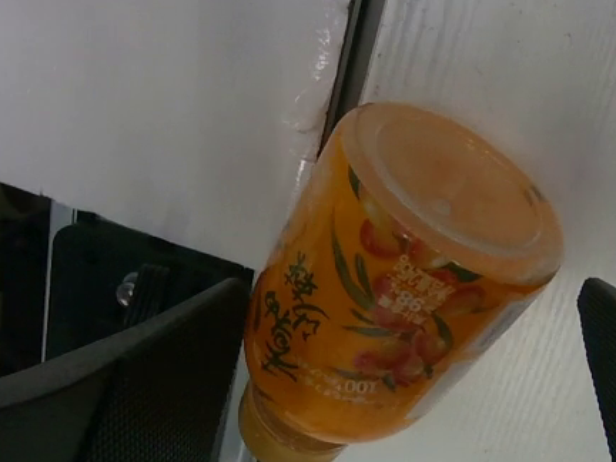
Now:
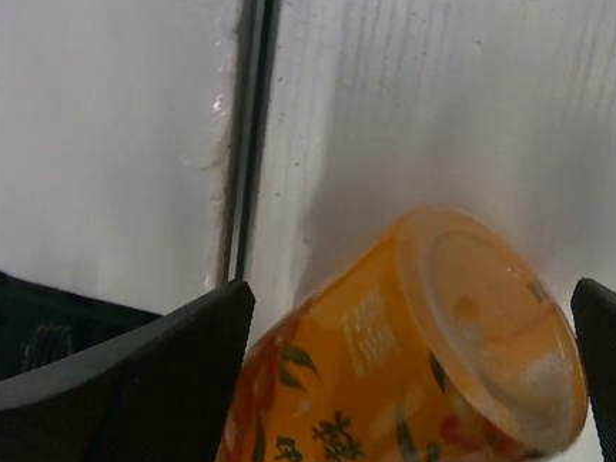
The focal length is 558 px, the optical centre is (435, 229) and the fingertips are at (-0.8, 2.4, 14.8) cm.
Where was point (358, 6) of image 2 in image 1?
out of view
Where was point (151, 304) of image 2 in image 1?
[236, 256]
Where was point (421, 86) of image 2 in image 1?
[510, 71]
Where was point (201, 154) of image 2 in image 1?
[301, 117]
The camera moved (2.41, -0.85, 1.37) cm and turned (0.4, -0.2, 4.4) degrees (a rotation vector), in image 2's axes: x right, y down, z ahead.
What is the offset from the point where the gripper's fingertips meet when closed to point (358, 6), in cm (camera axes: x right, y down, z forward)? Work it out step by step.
Same point in image 1: out of view, so can't triangulate
Depth ≈ 15.1 cm
Right of the camera = (x − centre x) × depth / focal length = (358 − 435) × 15.1 / 558 = -2.1 cm
Down from the camera = (y − centre y) × depth / focal length = (6 − 229) × 15.1 / 558 = -6.0 cm
Offset = (right, down, depth) − fingertips = (-2.1, -6.0, 15.1) − (-0.8, 2.4, 14.8) = (-1.3, -8.4, 0.3) cm
Between the fingers? no
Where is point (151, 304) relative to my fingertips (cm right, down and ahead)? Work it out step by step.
Same point in image 1: (236, 256)
Lens distortion: small
Corrected for the turn = (236, 256) rotated by (-0.4, 0.2, -4.4) degrees = (241, 275)
Disparity in x = 241 − 151 = 90 px
Pixels from centre = 241 − 435 = -194 px
Depth = (focal length × move right − pixels from centre × move ahead) / disparity = (558 × 2.41 − (-194) × 1.37) / 90 = (1344.78 − (-265.78)) / 90 = 1610.56 / 90 = 17.9 cm
Right of the camera = (x − centre x) × depth / focal length = (151 − 435) × 17.9 / 558 = -9.1 cm
Down from the camera = (y − centre y) × depth / focal length = (304 − 229) × 17.9 / 558 = 2.4 cm
Offset = (right, down, depth) − fingertips = (-9.1, 2.4, 17.9) − (-0.8, 2.4, 14.8) = (-8.3, 0.0, 3.1) cm
Between the fingers? no
